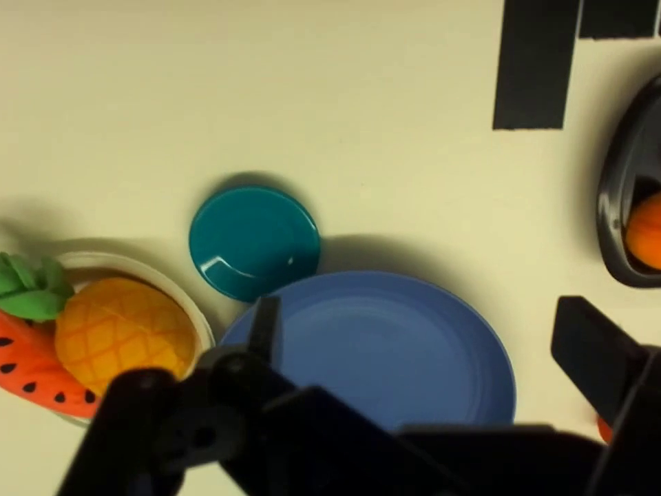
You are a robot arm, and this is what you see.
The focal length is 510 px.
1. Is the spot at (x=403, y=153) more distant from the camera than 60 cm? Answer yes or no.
No
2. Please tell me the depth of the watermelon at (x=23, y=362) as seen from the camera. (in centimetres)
36.6 cm
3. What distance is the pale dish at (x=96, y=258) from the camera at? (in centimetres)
38.1 cm
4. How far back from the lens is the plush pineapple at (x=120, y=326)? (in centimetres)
33.6 cm
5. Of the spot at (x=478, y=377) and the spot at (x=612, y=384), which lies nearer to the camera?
The spot at (x=612, y=384)
